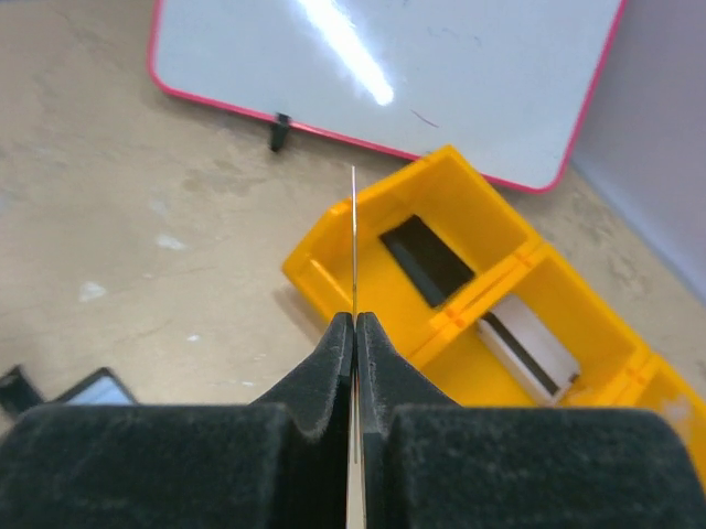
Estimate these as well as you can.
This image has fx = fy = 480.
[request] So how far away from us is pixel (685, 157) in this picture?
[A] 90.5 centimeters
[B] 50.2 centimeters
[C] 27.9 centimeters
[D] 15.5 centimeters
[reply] B
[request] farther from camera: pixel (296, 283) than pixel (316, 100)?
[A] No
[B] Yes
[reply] A
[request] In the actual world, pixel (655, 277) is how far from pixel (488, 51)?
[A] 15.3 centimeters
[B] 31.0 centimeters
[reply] B
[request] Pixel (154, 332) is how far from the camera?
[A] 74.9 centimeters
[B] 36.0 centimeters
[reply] B
